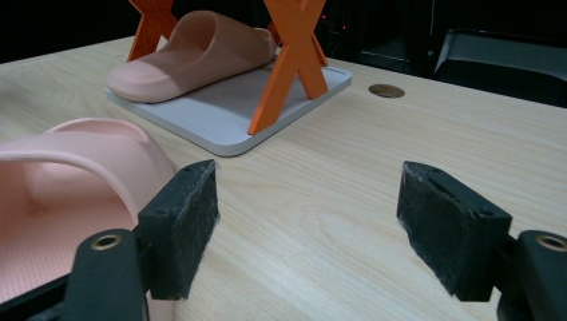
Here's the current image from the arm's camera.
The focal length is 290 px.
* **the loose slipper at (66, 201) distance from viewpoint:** 20.2 centimeters
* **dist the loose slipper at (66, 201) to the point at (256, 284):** 14.7 centimeters
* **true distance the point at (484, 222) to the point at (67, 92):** 47.4 centimeters
